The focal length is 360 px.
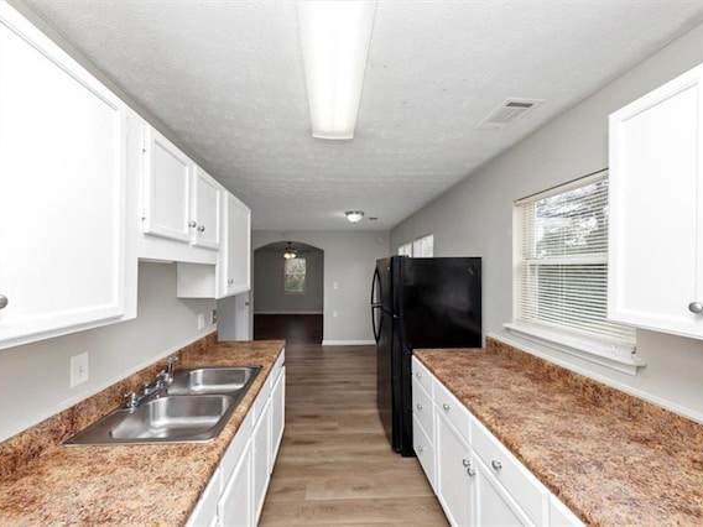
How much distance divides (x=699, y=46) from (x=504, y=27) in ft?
2.27

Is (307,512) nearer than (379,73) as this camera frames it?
No

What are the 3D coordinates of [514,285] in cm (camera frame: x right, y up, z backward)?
(114, -15, -251)

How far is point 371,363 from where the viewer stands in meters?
5.79

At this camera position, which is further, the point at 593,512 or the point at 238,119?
the point at 238,119

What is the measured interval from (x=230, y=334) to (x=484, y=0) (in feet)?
18.2

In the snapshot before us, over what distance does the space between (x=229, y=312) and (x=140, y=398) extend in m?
4.12

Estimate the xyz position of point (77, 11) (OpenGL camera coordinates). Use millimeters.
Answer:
(-902, 831, -1237)

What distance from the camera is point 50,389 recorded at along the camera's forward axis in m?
1.33

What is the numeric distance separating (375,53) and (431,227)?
127 inches

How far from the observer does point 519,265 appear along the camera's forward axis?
8.21 ft

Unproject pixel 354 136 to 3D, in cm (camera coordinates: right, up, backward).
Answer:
(2, 79, -227)

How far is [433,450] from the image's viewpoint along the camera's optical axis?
7.46ft

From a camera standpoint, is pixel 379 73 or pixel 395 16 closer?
pixel 395 16

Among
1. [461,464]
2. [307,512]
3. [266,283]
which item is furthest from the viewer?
[266,283]

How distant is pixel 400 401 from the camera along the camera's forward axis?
292 centimetres

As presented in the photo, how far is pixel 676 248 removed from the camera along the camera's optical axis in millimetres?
1031

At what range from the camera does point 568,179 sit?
1932 mm

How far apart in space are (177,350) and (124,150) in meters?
1.58

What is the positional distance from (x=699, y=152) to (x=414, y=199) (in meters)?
3.36

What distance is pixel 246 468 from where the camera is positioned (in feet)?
5.59

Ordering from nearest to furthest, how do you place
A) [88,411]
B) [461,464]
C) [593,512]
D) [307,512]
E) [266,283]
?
[593,512], [88,411], [461,464], [307,512], [266,283]

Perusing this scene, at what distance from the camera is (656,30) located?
1252mm
